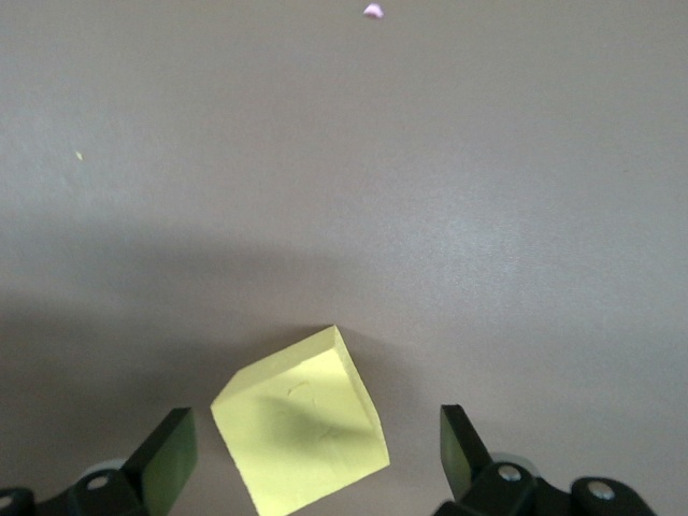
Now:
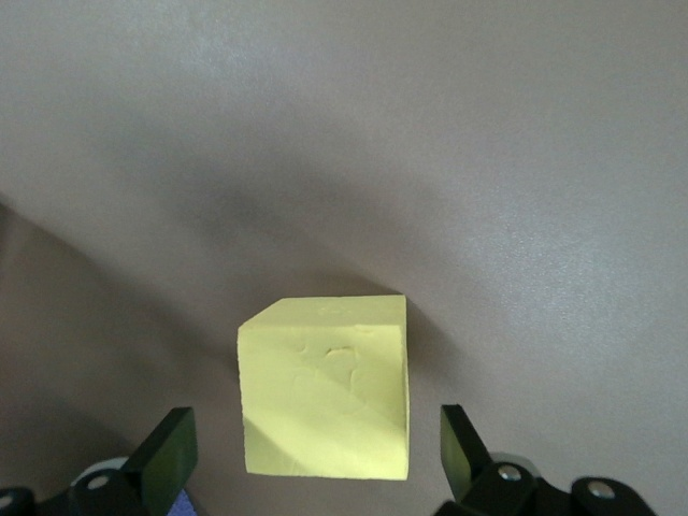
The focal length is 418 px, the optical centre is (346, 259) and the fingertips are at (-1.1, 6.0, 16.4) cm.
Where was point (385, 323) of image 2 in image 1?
[323, 351]
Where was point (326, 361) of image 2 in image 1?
[290, 401]
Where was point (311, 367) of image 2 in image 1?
[280, 410]
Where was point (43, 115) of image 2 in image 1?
out of view
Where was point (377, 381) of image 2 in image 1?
[336, 398]
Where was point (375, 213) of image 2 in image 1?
[285, 271]
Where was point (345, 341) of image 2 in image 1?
[299, 378]
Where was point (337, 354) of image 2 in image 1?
[296, 391]
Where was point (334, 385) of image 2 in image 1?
[304, 416]
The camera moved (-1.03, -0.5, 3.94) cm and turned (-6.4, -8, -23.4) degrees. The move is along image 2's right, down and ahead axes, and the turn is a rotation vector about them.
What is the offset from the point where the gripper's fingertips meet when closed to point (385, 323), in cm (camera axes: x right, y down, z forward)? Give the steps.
In image 1: (323, 351)
Lens distortion: small
Corrected for the turn = (323, 351) rotated by (6.4, 8, 23.4) degrees = (355, 299)
Shift in x = 355 - 385 = -30 px
Pixels from centre = 355 - 346 = 9 px
Depth = (focal length * move right - pixels from centre * move ahead) / shift = (418 * (-1.03) - 9 * 3.94) / (-30) = (-430.54 - 35.46) / (-30) = -466 / (-30) = 15.5 cm
Right of the camera = (x - centre x) * depth / focal length = (385 - 346) * 15.5 / 418 = 1.4 cm
Down from the camera = (y - centre y) * depth / focal length = (323 - 259) * 15.5 / 418 = 2.4 cm
From the fingertips = (right, down, depth) - fingertips = (1.4, 2.4, 15.5) - (-1.1, 6.0, 16.4) = (2.5, -3.6, -0.9) cm
Between the fingers? no
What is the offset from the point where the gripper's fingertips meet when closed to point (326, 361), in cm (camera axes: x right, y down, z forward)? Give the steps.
In image 1: (290, 401)
Lens distortion: small
Corrected for the turn = (290, 401) rotated by (6.4, 8, 23.4) degrees = (308, 329)
Shift in y = 329 - 361 = -32 px
Pixels from centre = 329 - 259 = 70 px
Depth = (focal length * move down - pixels from centre * move ahead) / shift = (418 * (-0.5) - 70 * 3.94) / (-32) = (-209 - 275.8) / (-32) = -484.8 / (-32) = 15.2 cm
Right of the camera = (x - centre x) * depth / focal length = (326 - 346) * 15.2 / 418 = -0.7 cm
Down from the camera = (y - centre y) * depth / focal length = (361 - 259) * 15.2 / 418 = 3.7 cm
From the fingertips = (right, down, depth) - fingertips = (-0.7, 3.7, 15.2) - (-1.1, 6.0, 16.4) = (0.4, -2.3, -1.2) cm
Between the fingers? no
